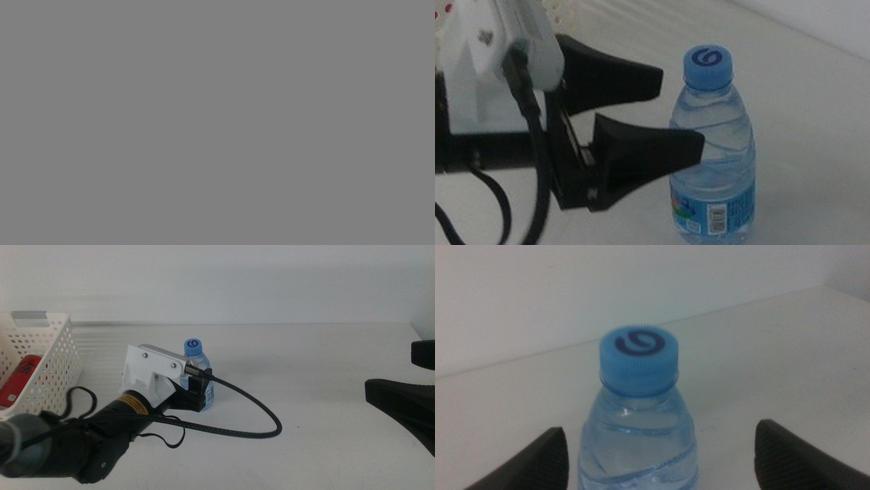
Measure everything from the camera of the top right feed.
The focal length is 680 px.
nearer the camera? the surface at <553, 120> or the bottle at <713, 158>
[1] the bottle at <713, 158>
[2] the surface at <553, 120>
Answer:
2
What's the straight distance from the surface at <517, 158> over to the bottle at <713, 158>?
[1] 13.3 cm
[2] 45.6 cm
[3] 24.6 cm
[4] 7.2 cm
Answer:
1
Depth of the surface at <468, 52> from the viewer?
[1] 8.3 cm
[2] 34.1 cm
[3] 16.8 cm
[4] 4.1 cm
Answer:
2
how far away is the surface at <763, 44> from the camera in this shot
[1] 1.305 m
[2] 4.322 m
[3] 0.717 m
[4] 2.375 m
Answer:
3
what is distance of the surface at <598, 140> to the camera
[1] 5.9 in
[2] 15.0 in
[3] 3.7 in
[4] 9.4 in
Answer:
2
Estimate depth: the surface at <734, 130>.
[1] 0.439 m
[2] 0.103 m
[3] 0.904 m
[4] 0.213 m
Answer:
1
